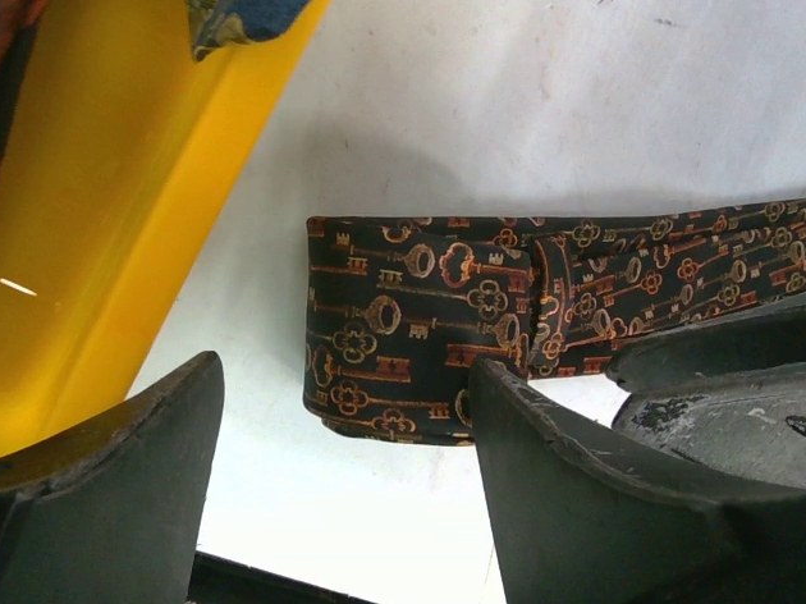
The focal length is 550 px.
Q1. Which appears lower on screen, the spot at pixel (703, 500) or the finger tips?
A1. The spot at pixel (703, 500)

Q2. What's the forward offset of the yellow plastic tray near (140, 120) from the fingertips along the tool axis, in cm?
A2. 5.8cm

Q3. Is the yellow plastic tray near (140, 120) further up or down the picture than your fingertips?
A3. Up

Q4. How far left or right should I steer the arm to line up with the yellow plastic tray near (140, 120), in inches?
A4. Left 2.2in

